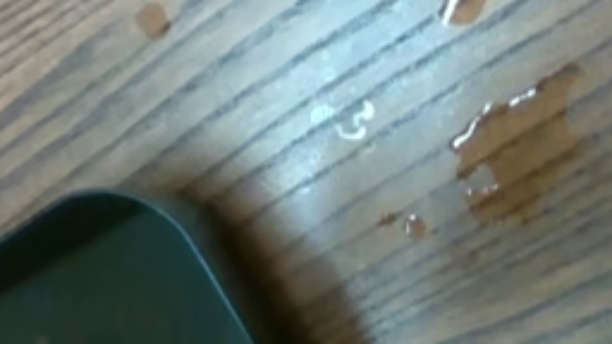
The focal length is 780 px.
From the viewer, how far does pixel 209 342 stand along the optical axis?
230mm

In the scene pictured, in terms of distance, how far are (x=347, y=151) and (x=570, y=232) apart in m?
0.065

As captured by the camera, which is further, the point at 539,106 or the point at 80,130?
the point at 80,130

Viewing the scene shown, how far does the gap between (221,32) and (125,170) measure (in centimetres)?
5.0

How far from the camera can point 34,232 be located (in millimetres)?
202

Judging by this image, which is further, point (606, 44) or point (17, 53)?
point (17, 53)

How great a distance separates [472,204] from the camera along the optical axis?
0.695 feet

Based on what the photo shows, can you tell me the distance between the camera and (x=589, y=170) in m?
0.204

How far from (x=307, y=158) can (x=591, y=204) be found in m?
0.079

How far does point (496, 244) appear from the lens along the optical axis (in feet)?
0.695

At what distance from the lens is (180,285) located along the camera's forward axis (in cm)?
22.9

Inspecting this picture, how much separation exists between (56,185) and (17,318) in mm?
43

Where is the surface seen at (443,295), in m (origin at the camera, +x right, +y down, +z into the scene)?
(0.039, 0.035, 0.217)

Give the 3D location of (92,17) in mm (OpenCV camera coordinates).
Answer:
(-60, -44, 229)

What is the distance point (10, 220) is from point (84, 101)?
1.75 inches

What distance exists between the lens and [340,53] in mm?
215

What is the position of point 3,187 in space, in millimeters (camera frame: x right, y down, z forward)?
(-90, 5, 241)

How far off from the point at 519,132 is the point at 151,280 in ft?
0.373

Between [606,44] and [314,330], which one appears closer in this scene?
[606,44]

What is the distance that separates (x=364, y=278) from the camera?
221 mm

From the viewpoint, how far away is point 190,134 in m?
0.227
